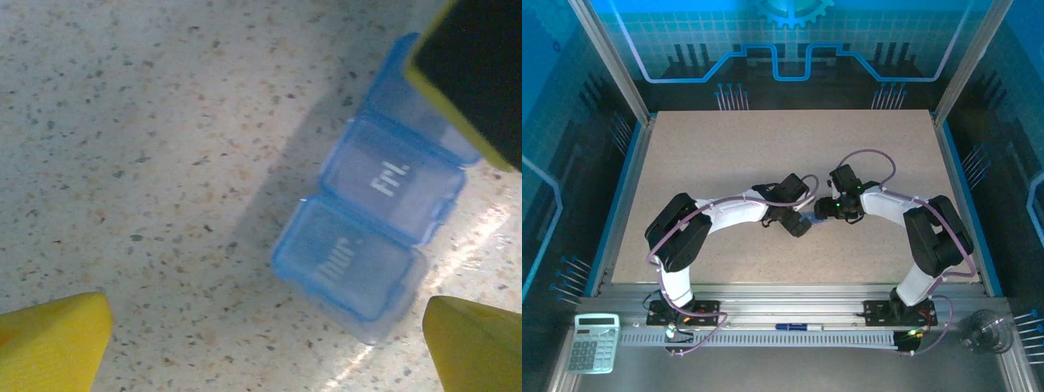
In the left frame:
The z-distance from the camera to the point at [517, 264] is 4.5 inches.
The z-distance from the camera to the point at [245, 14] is 4.7 inches.
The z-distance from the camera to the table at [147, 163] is 4.9 inches.
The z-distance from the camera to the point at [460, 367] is 3.1 inches.
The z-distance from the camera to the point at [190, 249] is 4.9 inches.
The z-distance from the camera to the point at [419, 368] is 4.7 inches.
